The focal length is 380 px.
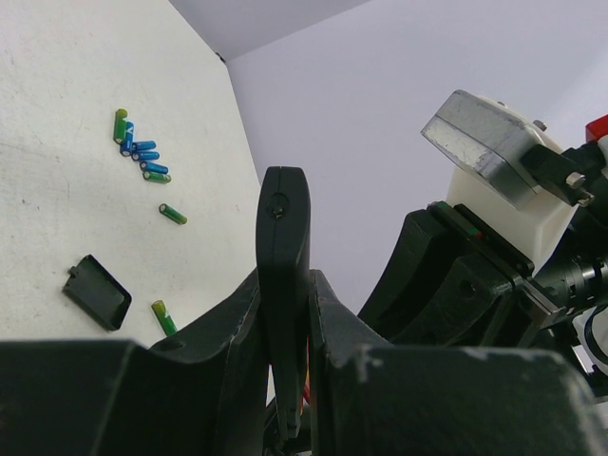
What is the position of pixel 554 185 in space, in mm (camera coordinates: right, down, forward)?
(88, -16, 128)

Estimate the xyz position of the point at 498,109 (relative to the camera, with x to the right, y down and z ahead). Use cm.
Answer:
(7.1, -4.5, 13.5)

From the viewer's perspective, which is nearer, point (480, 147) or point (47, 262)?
point (480, 147)

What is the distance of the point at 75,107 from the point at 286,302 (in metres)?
0.350

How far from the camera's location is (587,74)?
2.459ft

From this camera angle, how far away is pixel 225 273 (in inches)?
21.49

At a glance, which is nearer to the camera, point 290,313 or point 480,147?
point 290,313

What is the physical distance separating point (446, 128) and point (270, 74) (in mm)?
840

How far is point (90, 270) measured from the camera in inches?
11.74

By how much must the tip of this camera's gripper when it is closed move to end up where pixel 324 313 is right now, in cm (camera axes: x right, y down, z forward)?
(1.1, 0.4, -5.4)

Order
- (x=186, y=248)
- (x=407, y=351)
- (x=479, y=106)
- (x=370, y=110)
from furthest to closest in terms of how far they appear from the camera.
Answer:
(x=370, y=110), (x=186, y=248), (x=479, y=106), (x=407, y=351)

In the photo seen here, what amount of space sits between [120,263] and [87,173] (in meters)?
0.086

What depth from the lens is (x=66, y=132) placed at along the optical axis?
324 millimetres

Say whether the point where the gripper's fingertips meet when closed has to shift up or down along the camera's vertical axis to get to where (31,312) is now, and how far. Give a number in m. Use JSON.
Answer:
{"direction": "down", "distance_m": 0.036}

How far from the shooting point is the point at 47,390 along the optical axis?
0.103 ft

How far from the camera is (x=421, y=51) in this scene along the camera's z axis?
2.708ft

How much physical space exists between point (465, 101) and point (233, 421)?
14.0 cm

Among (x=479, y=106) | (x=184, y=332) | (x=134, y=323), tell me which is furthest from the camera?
(x=134, y=323)

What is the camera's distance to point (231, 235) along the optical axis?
0.613 m

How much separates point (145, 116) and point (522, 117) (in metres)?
0.442

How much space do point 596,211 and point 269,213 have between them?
0.181 meters

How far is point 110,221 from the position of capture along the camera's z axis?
0.343m

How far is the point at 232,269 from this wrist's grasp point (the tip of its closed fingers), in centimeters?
43.6

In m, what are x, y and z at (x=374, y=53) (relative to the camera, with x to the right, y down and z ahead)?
(0.166, -0.408, 0.849)

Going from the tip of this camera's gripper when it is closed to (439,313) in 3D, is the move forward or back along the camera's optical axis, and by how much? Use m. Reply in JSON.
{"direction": "forward", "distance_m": 0.023}

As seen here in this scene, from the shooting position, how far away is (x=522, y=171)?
131 millimetres

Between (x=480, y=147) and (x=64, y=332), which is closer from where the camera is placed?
(x=480, y=147)
